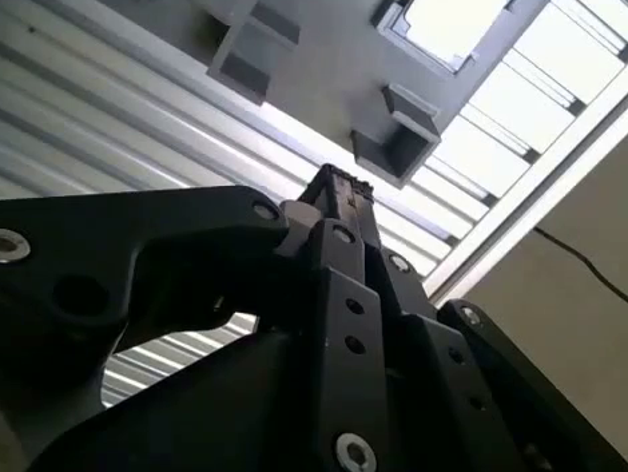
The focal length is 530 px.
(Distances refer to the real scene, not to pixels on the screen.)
Between pixel <512, 90> and pixel <115, 54>, what's the distance?
23.8cm

What is the depth value of pixel <576, 349>?
156.9cm

Is the separation between pixel <512, 90> and the camera under 44cm?
yes

For pixel <157, 88> and pixel <475, 419>, whose distance to the camera is larger?
pixel <157, 88>

